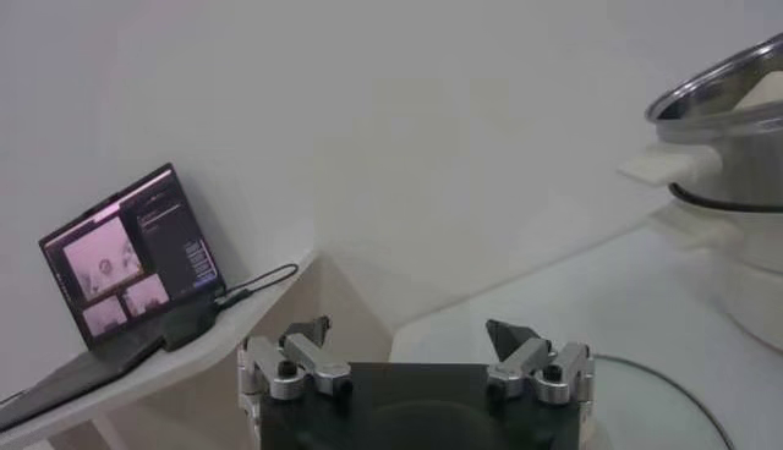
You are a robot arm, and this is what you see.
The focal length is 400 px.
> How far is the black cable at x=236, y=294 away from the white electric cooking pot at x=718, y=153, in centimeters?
The distance is about 57.2 cm.
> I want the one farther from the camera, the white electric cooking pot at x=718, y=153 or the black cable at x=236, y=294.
The black cable sits farther back.
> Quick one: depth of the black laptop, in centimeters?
Maybe 74.0 cm.
